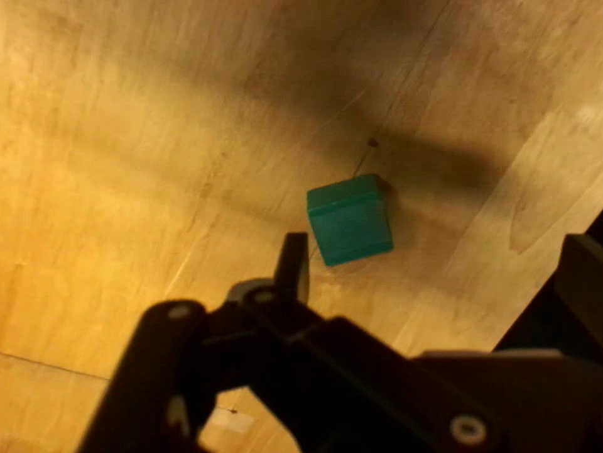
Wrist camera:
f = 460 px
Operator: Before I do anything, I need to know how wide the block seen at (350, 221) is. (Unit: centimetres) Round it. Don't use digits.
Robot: Four centimetres
